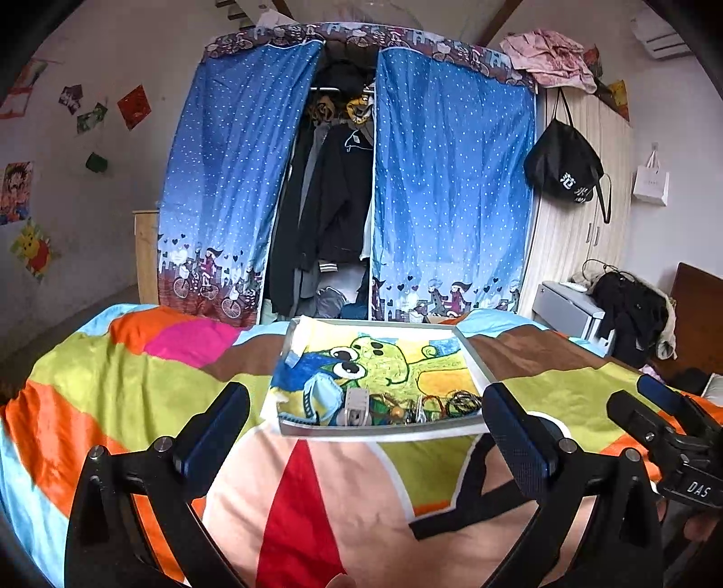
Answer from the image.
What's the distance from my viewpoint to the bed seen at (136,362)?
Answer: About 41.1 cm
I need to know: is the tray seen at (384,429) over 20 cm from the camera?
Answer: Yes
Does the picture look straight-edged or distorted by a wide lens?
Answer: Distorted by a wide, fisheye-like lens
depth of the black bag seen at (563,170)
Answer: About 76.6 cm
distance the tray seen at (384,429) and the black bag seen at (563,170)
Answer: About 109.3 cm
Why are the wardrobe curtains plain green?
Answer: They aren't plain green; they're blue with white specks and printed figures along the bottom.
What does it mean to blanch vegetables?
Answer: Boil them briefly, then cool them in ice water
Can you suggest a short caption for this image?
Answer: Grippers over a colourful bed in a bedroom
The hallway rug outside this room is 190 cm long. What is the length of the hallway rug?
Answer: 190 cm
